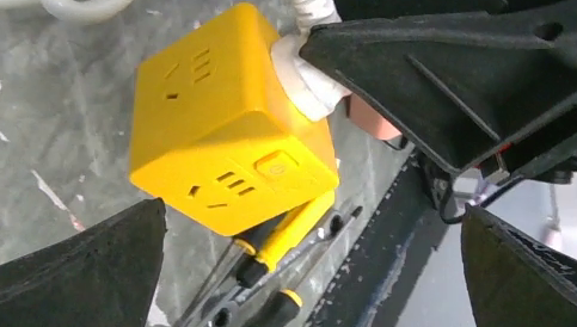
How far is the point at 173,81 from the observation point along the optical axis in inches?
7.30

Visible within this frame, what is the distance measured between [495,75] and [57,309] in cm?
15.0

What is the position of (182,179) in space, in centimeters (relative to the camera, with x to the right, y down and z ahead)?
(-3.6, 0.5, 17.9)

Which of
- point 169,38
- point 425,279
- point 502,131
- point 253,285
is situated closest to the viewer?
point 502,131

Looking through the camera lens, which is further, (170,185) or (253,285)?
(253,285)

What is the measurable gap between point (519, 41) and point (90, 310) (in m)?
0.14

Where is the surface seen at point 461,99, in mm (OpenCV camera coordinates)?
(62, -23, 179)

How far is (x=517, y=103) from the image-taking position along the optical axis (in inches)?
6.99

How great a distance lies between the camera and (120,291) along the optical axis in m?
0.12

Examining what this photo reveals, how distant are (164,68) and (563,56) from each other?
0.454 ft

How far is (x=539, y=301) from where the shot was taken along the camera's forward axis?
0.09 meters

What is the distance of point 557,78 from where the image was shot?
0.17 meters

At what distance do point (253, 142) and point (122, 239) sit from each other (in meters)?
0.06

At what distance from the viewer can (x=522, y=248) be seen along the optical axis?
10.4cm

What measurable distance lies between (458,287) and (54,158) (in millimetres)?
504

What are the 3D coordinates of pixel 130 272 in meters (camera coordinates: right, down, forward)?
(-0.038, 0.027, 0.130)

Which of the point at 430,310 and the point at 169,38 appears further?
the point at 430,310

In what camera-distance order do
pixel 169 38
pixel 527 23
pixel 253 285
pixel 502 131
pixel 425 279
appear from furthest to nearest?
pixel 425 279, pixel 253 285, pixel 169 38, pixel 502 131, pixel 527 23

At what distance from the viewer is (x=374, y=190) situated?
44.7 centimetres

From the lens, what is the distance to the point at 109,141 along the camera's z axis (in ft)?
0.84

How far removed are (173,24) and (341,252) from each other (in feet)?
0.74

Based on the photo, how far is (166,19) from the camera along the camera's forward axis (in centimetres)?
27.4

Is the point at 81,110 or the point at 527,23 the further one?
the point at 81,110
